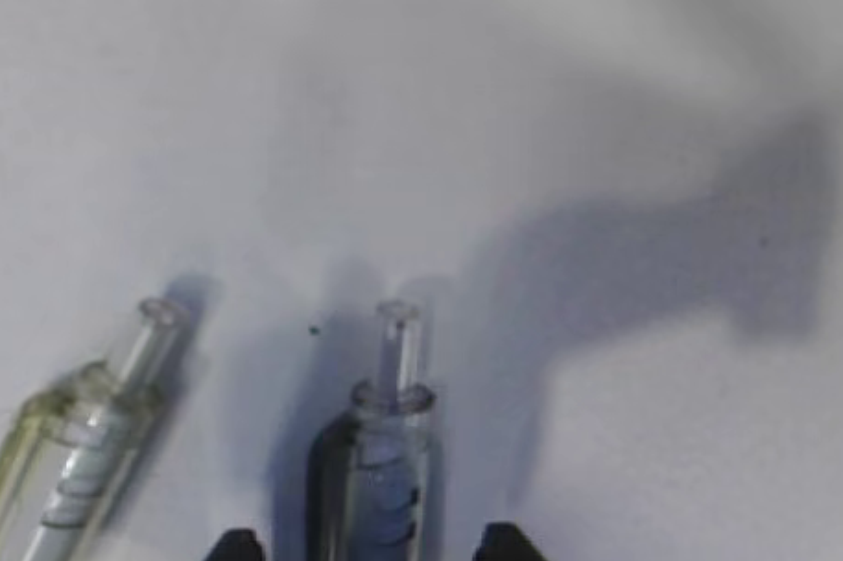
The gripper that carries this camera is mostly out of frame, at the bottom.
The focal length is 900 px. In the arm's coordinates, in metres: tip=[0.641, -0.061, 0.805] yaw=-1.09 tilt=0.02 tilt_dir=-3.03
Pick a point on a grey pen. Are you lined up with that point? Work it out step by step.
Grey pen: pixel (369, 458)
Going straight down, the gripper lands at: (361, 553)
Offset right in the image ≈ 0.001 m
Offset up in the image ≈ 0.014 m
Image right, in the arm's axes = (cos(yaw), sin(yaw)) = (cos(-1.09), sin(-1.09)) = (0.462, -0.887)
Image up, in the arm's axes = (-sin(yaw), cos(yaw)) = (0.887, 0.462)
Move = offset right * image right + offset up * image up = 0.001 * (0.462, -0.887) + 0.014 * (0.887, 0.462) = (0.013, 0.006) m
Target = tip + move = (0.641, -0.061) + (0.013, 0.006) = (0.654, -0.055) m
Distance to move = sqrt(0.013^2 + 0.006^2) = 0.014 m
Lined up (within 0.02 m)? 0.014 < 0.02, so yes
